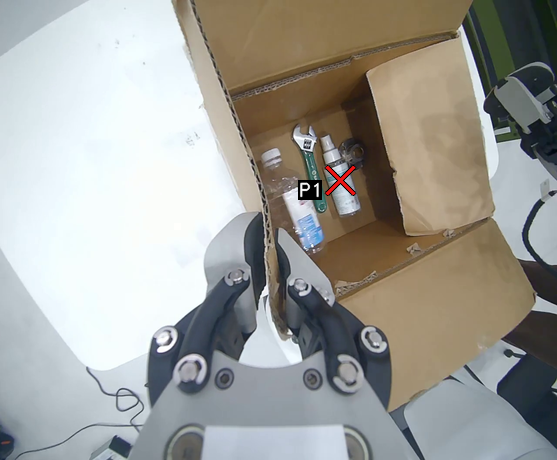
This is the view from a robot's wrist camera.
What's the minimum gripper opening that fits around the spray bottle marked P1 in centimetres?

3.9 cm

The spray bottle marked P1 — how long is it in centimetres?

13.4 cm

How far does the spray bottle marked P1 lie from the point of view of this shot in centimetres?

33.0 cm

